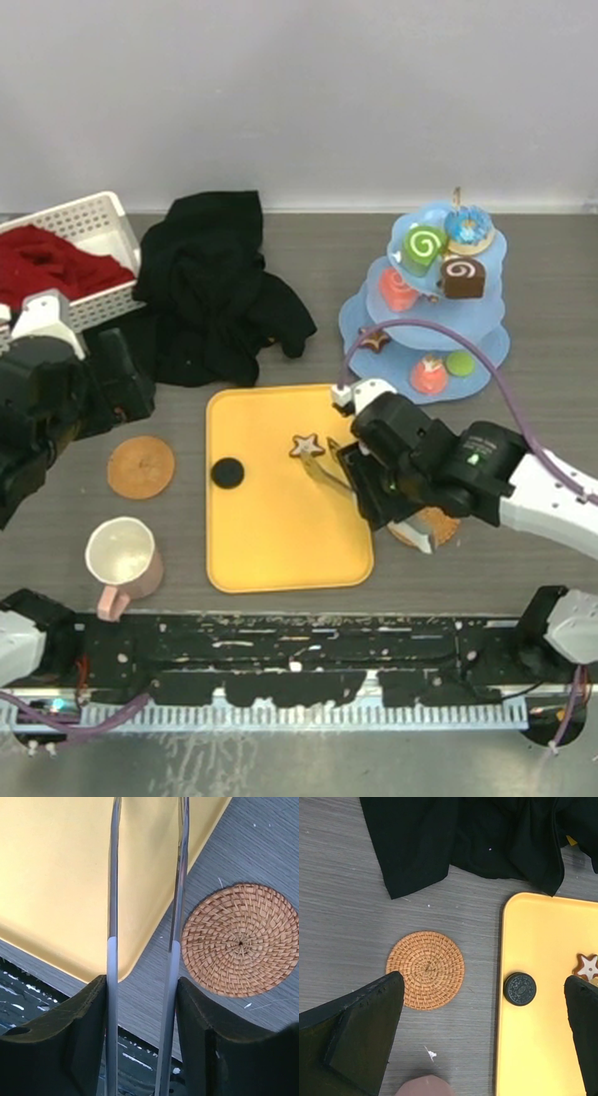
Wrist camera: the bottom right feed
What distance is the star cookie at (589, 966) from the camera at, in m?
It's about 0.402 meters away.
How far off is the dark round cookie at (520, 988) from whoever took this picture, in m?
Approximately 0.364 meters.
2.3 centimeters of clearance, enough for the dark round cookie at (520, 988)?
no
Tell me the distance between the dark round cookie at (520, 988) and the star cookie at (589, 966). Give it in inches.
It's about 4.6 inches.
